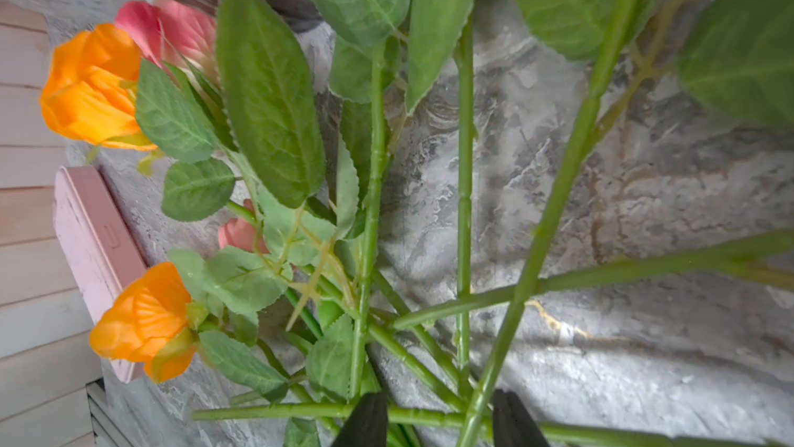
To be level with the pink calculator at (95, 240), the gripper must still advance 20.8cm.
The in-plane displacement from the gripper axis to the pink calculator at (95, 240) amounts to 31.5cm left and 7.9cm down.
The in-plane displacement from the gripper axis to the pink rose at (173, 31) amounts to 12.4cm left and 8.3cm up.
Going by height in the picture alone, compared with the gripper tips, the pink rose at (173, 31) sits higher.
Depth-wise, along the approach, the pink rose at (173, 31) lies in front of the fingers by 11.4cm.
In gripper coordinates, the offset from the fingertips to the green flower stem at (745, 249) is 7.9cm right, 3.8cm up and 1.6cm forward.
